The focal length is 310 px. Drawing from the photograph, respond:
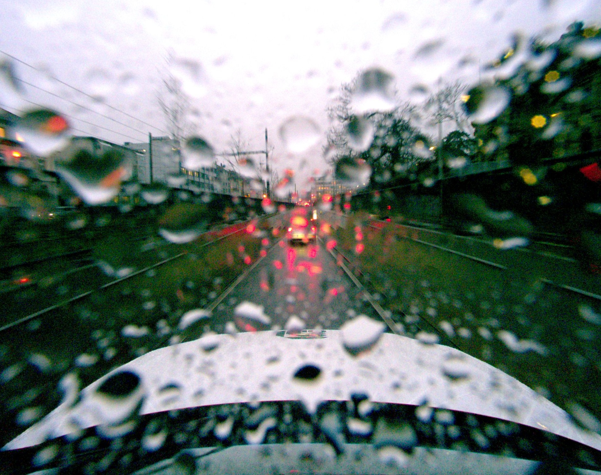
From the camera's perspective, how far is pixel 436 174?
21.6 m

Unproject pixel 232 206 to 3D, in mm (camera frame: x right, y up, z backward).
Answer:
(-2435, 1127, -11031)

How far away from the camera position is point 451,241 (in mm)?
5318

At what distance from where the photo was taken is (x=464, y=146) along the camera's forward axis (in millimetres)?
36359

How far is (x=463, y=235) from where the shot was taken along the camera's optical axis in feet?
16.3

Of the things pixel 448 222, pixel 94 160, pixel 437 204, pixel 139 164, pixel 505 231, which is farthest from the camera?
pixel 139 164

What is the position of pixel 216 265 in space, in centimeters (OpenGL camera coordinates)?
(-220, -72, -808)

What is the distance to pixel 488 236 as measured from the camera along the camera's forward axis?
4.54 meters

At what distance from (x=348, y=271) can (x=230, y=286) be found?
127 inches

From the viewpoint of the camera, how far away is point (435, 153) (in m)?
22.9

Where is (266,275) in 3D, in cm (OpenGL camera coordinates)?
(-88, -97, -812)

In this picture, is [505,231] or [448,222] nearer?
[505,231]

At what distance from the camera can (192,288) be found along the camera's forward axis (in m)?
6.46

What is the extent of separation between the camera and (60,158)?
5203 centimetres

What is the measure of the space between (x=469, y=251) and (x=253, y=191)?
168ft

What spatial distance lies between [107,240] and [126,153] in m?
70.1

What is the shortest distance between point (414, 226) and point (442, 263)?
1.48 m

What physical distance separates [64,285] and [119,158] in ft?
224

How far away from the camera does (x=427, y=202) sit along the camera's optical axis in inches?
266

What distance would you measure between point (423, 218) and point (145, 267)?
5.69 m

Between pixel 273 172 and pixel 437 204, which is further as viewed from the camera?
pixel 273 172

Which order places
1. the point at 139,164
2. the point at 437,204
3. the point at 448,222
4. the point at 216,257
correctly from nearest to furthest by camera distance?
the point at 448,222, the point at 437,204, the point at 216,257, the point at 139,164

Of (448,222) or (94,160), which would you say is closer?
(448,222)
